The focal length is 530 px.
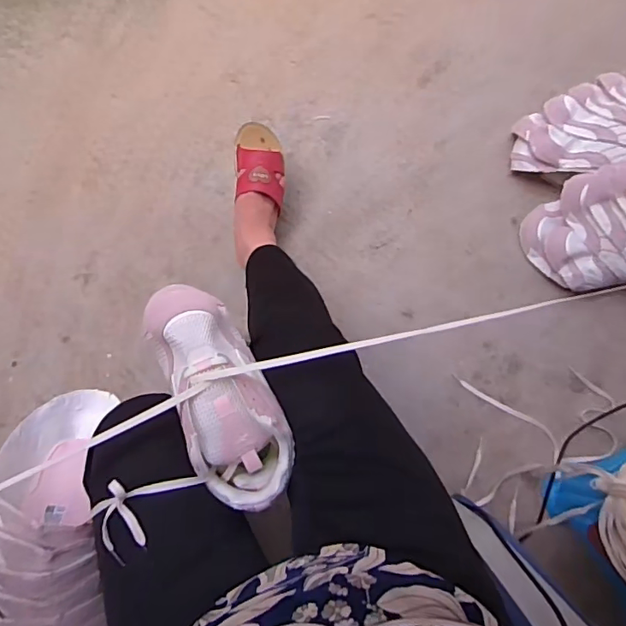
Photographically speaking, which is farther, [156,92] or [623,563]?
[156,92]

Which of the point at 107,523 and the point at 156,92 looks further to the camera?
the point at 156,92

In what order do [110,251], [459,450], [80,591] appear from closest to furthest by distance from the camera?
[80,591]
[459,450]
[110,251]

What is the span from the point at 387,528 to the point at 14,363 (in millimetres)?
708

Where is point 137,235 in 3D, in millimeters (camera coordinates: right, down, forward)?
(-326, -143, 975)

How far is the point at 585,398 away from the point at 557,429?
78mm

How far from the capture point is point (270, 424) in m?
0.526

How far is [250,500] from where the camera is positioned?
0.525m

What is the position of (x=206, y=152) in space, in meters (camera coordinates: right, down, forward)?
(-0.205, -0.308, 1.012)

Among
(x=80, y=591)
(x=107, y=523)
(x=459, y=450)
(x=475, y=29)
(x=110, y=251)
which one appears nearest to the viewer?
(x=107, y=523)

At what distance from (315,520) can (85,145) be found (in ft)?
2.741

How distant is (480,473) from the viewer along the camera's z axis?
2.830 ft

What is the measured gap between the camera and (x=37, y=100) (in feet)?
3.405

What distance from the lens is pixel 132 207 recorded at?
3.248ft

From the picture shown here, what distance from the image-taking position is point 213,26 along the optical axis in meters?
1.082

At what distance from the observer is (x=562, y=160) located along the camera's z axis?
36.38 inches

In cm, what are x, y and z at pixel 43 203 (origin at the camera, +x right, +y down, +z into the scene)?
(-50.6, -20.4, 98.6)

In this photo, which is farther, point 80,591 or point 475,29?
point 475,29

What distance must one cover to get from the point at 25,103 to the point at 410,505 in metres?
1.024

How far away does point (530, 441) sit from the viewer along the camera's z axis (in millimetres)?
874

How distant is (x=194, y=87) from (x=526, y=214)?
27.15 inches

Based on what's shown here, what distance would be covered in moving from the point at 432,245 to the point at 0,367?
789 millimetres

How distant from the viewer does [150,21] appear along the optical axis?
1.093 meters
